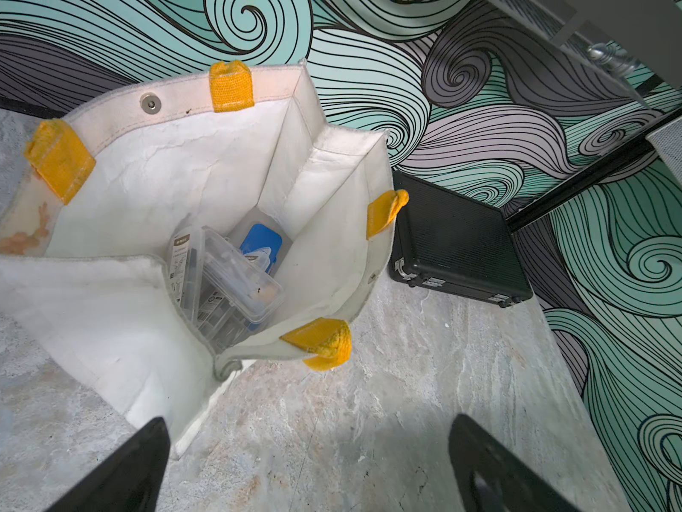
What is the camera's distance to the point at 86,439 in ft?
0.80

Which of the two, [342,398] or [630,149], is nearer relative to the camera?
[342,398]

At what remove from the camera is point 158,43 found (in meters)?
0.35

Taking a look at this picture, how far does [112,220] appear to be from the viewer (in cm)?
20.9

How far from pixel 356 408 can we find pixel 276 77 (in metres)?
0.38

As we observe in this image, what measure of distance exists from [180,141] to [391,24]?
320 mm

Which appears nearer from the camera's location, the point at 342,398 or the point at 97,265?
the point at 97,265

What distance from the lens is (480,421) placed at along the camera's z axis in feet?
1.59

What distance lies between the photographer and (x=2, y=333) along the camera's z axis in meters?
0.24

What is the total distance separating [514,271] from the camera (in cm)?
60.8

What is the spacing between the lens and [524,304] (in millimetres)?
688

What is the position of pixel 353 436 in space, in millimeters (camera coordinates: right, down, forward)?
(14, 219, 372)

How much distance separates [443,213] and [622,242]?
1.317 ft

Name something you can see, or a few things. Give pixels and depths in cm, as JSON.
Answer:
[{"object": "flat black hard case", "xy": [455, 253], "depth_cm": 54.1}, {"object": "canvas bag", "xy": [171, 177], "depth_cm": 25.7}]

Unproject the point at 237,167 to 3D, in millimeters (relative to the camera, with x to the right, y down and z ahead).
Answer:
(-120, -95, 319)

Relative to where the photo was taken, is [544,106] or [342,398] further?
[544,106]

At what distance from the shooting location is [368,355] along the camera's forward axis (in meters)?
0.44

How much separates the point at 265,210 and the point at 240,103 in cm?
17.3
